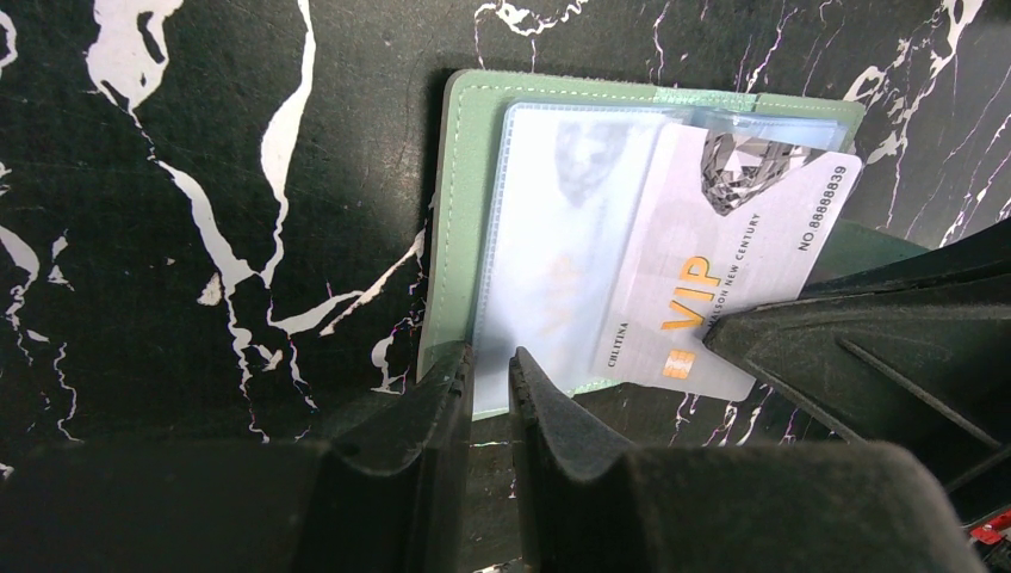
The width of the VIP credit card at x=745, y=193 is 2.1 inches.
